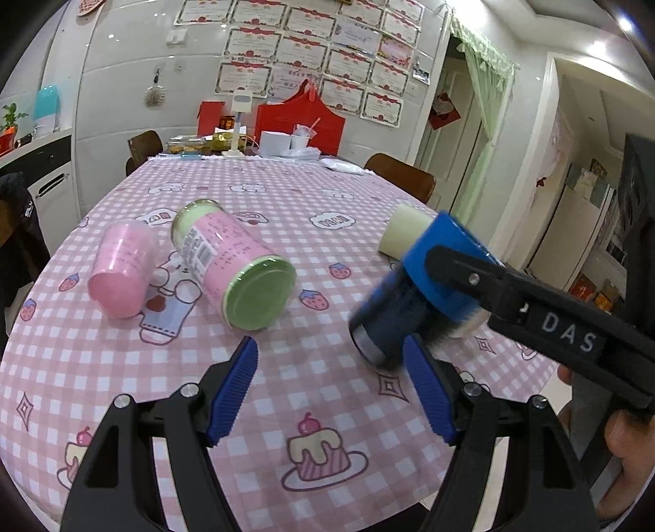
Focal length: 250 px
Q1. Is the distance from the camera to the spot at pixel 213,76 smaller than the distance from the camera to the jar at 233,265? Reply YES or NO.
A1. NO

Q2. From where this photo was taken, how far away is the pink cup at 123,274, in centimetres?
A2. about 14.1 centimetres

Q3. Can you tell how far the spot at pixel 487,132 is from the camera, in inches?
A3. about 61.6 inches

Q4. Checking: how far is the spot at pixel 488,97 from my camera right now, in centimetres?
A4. about 134.5 centimetres

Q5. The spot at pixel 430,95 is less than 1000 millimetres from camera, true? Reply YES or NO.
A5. NO

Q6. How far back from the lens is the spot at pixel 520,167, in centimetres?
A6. about 154.4 centimetres

